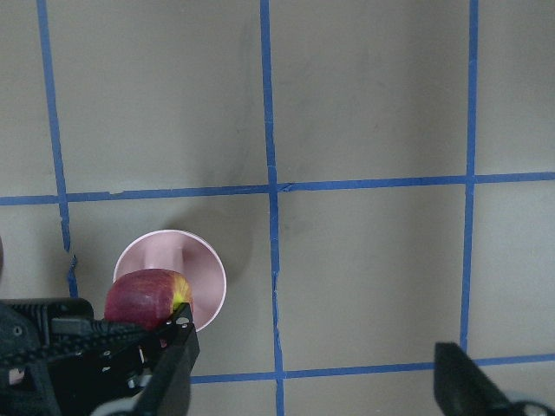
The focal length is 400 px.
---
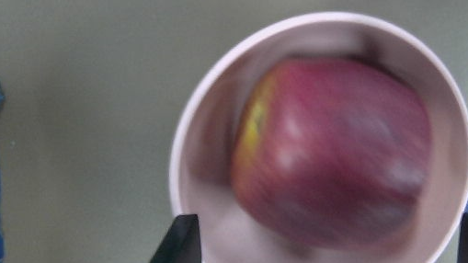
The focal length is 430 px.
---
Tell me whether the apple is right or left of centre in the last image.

right

